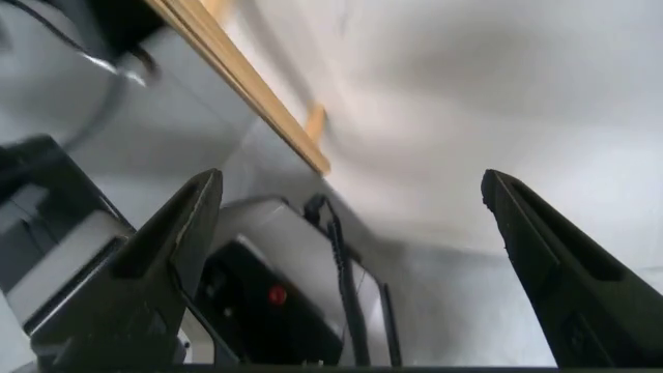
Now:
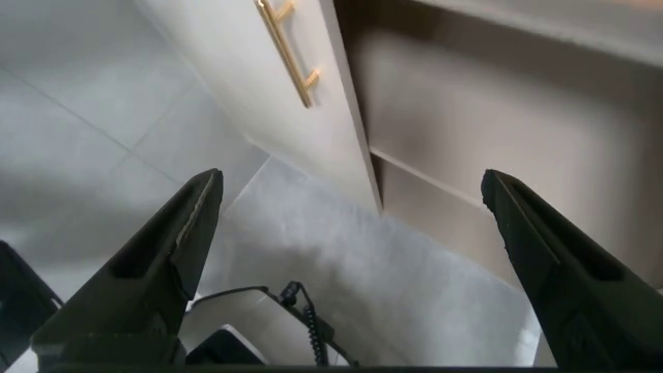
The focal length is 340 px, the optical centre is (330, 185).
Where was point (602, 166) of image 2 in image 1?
out of view
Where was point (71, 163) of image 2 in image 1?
[44, 54]
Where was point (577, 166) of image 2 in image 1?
out of view
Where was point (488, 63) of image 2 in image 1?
out of view
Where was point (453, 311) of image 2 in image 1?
[484, 258]
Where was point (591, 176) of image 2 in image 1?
out of view
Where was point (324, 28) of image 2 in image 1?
out of view
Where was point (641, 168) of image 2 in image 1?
out of view
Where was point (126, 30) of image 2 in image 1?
out of view
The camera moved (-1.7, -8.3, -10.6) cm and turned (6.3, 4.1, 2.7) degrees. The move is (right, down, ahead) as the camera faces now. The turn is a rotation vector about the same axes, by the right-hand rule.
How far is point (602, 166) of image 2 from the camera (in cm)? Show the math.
Same point in image 1: out of view, so can't triangulate
Estimated depth ≈ 43.0 cm
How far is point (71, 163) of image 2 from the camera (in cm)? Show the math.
Same point in image 1: (44, 54)
Lens distortion: small
With the camera's turn undone = (44, 54) rotated by (-6.3, -4.1, -2.7) degrees = (6, 103)
Shift in x = 6 - 71 = -65 px
Pixels from centre = 6 - 330 = -324 px
Depth = (focal length * move right - pixels from centre * move ahead) / shift = (340 * (-1.7) - (-324) * (-10.6)) / (-65) = (-578 - 3434.4) / (-65) = -4012.4 / (-65) = 61.7 cm
